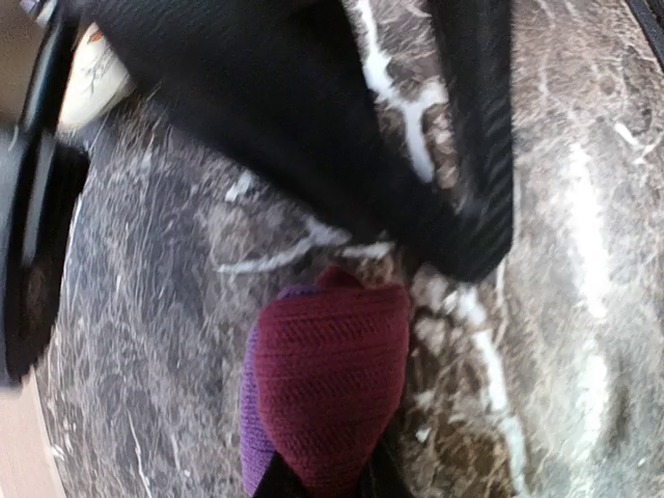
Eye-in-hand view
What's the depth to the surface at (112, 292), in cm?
Roughly 17.3 cm.
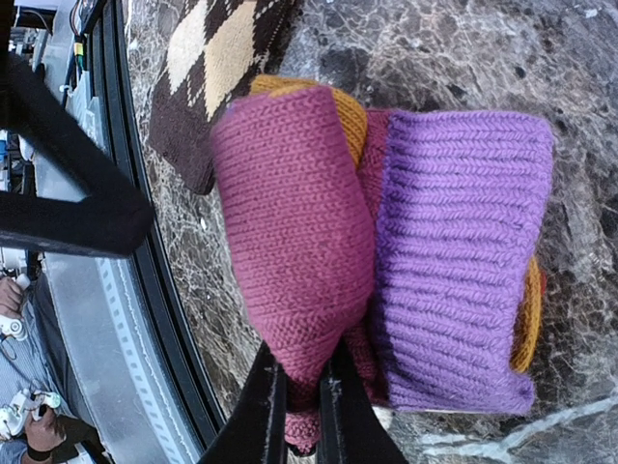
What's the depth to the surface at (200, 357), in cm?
Roughly 16.2 cm.
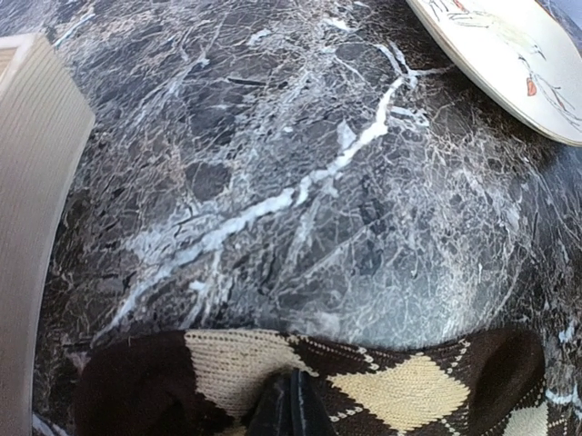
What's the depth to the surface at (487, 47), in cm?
Roughly 15.0 cm.
